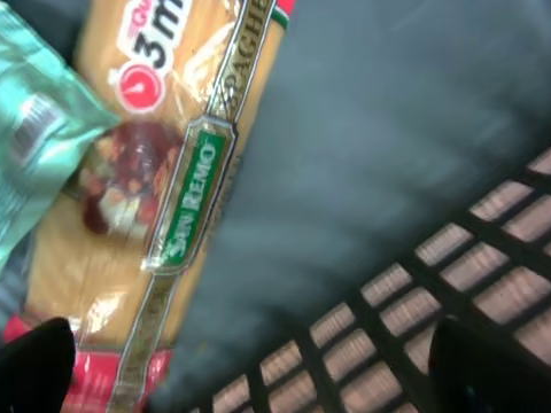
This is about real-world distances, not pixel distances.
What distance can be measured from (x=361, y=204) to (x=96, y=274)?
14.5 cm

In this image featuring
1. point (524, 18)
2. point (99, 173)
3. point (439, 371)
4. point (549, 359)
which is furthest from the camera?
point (524, 18)

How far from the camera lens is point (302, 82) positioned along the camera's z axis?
196mm

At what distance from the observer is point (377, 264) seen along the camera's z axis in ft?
0.733

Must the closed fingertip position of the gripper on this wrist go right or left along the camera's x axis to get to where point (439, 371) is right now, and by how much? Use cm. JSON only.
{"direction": "right", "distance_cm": 4.8}

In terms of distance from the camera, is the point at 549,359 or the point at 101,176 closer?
the point at 549,359

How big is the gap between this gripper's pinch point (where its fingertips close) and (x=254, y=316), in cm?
13.3

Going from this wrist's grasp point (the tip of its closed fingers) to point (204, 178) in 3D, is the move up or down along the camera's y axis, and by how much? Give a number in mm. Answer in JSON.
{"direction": "up", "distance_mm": 47}

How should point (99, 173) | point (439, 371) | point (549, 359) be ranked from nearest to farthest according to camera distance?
1. point (439, 371)
2. point (549, 359)
3. point (99, 173)

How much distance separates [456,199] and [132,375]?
0.204 metres

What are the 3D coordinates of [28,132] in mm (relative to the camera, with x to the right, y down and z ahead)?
(-101, -30, 143)

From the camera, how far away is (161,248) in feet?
0.573

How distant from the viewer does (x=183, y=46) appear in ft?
0.486

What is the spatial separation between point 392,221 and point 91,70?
173 millimetres

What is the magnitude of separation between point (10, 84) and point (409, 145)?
0.194 meters

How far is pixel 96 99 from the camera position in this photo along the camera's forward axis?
0.494 feet

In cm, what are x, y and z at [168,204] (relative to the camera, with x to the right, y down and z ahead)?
(-4.9, -0.1, 16.8)

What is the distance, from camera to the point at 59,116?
0.143 metres

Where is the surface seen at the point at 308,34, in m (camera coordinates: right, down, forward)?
(0.016, -0.087, 0.190)

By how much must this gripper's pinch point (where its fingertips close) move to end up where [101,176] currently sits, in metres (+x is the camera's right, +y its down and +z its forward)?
(-0.069, -0.048, 0.065)

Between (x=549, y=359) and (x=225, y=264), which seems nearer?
(x=549, y=359)

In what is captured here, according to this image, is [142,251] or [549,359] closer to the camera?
[549,359]

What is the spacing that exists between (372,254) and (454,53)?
11.6cm

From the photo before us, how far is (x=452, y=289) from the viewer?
0.594ft

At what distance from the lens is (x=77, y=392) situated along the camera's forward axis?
18.6cm

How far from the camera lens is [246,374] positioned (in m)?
0.220

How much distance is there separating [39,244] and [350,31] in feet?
0.619
